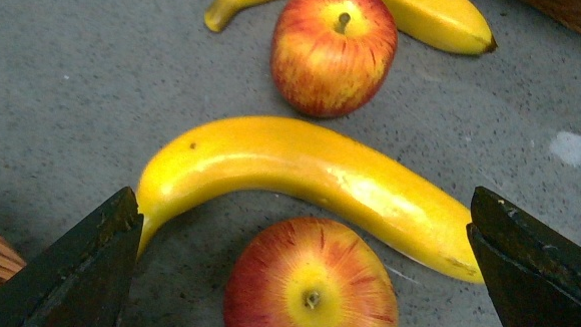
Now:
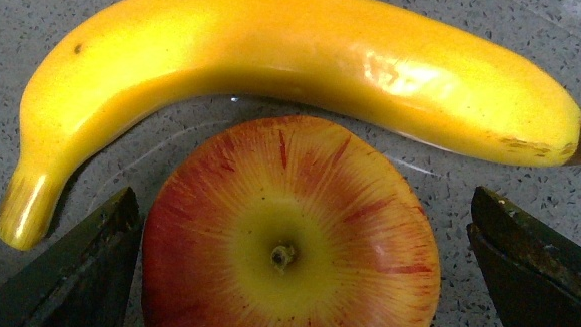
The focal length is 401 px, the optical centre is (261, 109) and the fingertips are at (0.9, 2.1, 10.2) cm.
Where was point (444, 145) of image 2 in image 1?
[412, 256]
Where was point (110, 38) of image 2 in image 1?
[214, 143]
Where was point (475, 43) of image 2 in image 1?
[439, 195]
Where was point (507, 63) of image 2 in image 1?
[456, 211]
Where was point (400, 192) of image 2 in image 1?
[382, 275]
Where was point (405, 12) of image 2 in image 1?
[399, 165]
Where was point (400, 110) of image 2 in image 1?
[387, 227]
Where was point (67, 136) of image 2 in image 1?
[170, 199]
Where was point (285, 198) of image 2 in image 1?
[319, 266]
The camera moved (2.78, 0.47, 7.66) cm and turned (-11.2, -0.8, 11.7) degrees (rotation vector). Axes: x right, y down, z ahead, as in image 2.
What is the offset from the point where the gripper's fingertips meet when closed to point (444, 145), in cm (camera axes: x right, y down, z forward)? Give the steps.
In image 1: (412, 256)
Lens distortion: small
With the camera's turn undone = (412, 256) rotated by (11.2, 0.8, -11.7) degrees = (430, 141)
Shift in x = 430 - 444 = -14 px
Pixels from centre = 430 - 261 = 169 px
Depth = (focal length · move right - pixels from centre · move ahead) / shift = (401 · 2.78 - 169 · 7.66) / (-14) = (1114.78 - 1294.54) / (-14) = -179.76 / (-14) = 12.8 cm
Right of the camera = (x - centre x) · depth / focal length = (444 - 261) · 12.8 / 401 = 5.8 cm
Down from the camera = (y - centre y) · depth / focal length = (145 - 109) · 12.8 / 401 = 1.1 cm
From the fingertips = (right, down, depth) - fingertips = (5.8, 1.1, 12.8) - (0.9, 2.1, 10.2) = (4.9, -1.0, 2.6) cm
Is that point where the fingertips would close? no
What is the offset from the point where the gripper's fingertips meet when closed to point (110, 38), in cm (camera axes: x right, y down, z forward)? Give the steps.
In image 1: (214, 143)
Lens distortion: small
With the camera's turn undone = (214, 143) rotated by (11.2, 0.8, -11.7) degrees = (219, 73)
Shift in x = 219 - 110 = 109 px
Pixels from centre = 219 - 261 = -42 px
Depth = (focal length · move right - pixels from centre · move ahead) / shift = (401 · 2.78 - (-42) · 7.66) / 109 = (1114.78 - (-321.72)) / 109 = 1436.5 / 109 = 13.2 cm
Right of the camera = (x - centre x) · depth / focal length = (110 - 261) · 13.2 / 401 = -5.0 cm
Down from the camera = (y - centre y) · depth / focal length = (38 - 109) · 13.2 / 401 = -2.3 cm
From the fingertips = (right, down, depth) - fingertips = (-5.0, -2.3, 13.2) - (0.9, 2.1, 10.2) = (-5.9, -4.4, 3.0) cm
Is that point where the fingertips would close? no
